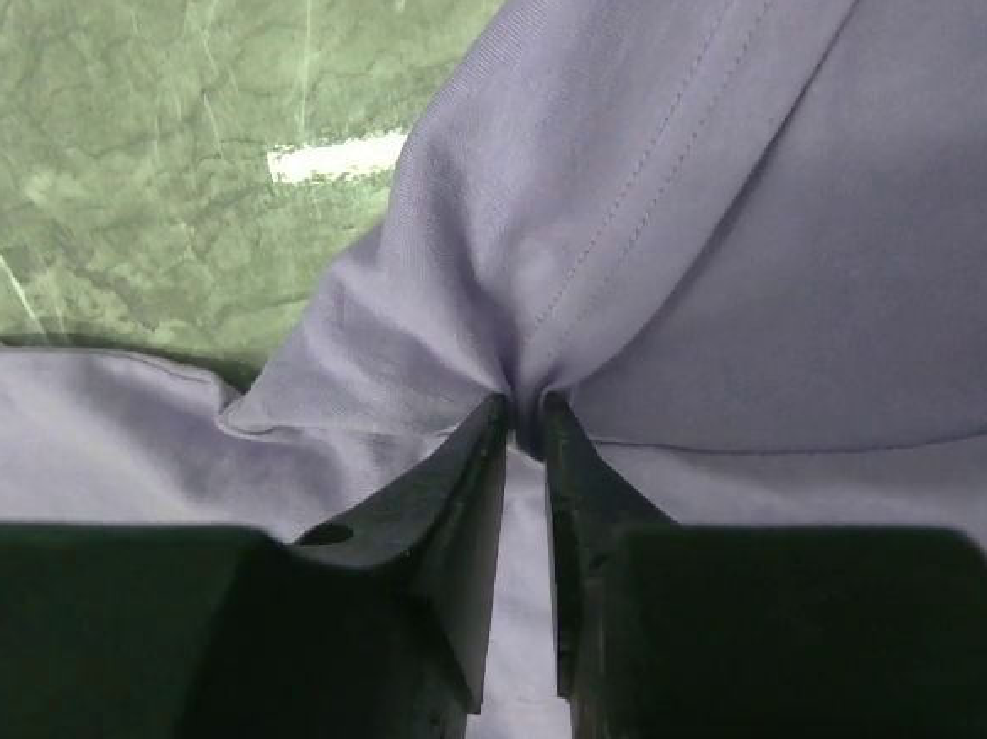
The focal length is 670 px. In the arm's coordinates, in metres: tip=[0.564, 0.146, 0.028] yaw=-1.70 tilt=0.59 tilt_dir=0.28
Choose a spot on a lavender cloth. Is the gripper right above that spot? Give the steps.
Lavender cloth: pixel (734, 191)
Going straight down, the gripper lands at: (530, 403)
Error right in the image: about 0.041 m
Error up in the image: about 0.050 m
Image right, in the arm's axes = (cos(yaw), sin(yaw)) = (cos(-1.70), sin(-1.70)) = (-0.129, -0.992)
Image up, in the arm's axes = (-sin(yaw), cos(yaw)) = (0.992, -0.129)
Move = error right * image right + error up * image up = 0.041 * (-0.129, -0.992) + 0.050 * (0.992, -0.129) = (0.044, -0.047) m
Goal = tip + move = (0.564, 0.146) + (0.044, -0.047) = (0.608, 0.099) m
Length of the move = sqrt(0.044^2 + (-0.047)^2) = 0.064 m
Lined up (within 0.02 m)? 0.064 >= 0.02, so no
